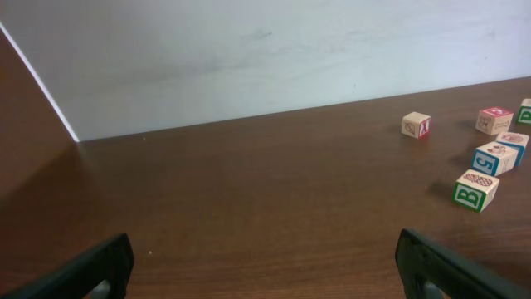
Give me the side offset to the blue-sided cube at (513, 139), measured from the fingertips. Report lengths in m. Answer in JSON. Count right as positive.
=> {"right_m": 0.317}
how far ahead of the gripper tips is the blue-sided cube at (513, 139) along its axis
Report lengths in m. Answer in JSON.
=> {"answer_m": 0.244}
